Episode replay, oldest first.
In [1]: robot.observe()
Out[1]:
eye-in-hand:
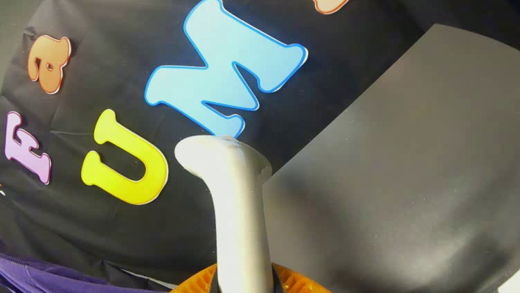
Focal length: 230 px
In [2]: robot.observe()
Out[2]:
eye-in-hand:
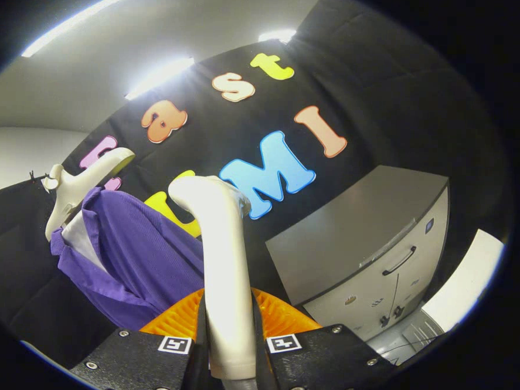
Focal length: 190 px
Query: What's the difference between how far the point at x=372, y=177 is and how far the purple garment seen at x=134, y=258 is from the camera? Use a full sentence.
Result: With the purple garment seen at x=134, y=258 set to zero depth, the point at x=372, y=177 sits at 0.323 m.
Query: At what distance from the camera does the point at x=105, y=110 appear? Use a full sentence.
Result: The estimated depth of the point at x=105, y=110 from the camera is 2.381 m.
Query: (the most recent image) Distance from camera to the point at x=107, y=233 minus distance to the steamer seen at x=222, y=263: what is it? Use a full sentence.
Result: The depth of the point at x=107, y=233 exceeds that of the steamer seen at x=222, y=263 by 0.142 m.
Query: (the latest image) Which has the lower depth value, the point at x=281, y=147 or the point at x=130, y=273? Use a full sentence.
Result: The nearer to the camera, of the point at x=281, y=147 and the point at x=130, y=273, is the point at x=130, y=273.
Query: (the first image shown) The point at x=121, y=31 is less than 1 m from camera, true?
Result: Yes.
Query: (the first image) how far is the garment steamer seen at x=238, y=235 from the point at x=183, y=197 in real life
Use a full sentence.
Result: The estimated distance from the garment steamer seen at x=238, y=235 to the point at x=183, y=197 is 0.603 m.
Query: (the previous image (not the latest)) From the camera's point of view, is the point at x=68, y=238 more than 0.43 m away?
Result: Yes.
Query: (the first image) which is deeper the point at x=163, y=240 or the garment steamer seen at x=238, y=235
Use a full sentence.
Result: Of the point at x=163, y=240 and the garment steamer seen at x=238, y=235, the one sitting further away is the point at x=163, y=240.
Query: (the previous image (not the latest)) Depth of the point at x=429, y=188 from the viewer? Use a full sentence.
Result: Relative to the camera, the point at x=429, y=188 sits at a depth of 0.160 m.
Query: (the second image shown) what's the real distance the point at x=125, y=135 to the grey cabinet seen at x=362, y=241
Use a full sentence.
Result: The 3D distance between the point at x=125, y=135 and the grey cabinet seen at x=362, y=241 comes to 1.078 m.
